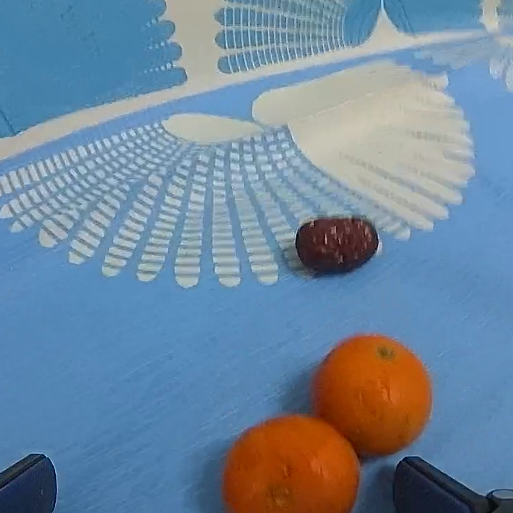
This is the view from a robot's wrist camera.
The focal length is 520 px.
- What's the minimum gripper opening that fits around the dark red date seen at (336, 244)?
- Around 2.2 centimetres, I'd say.
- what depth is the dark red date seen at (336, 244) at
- 19.3 centimetres or so.
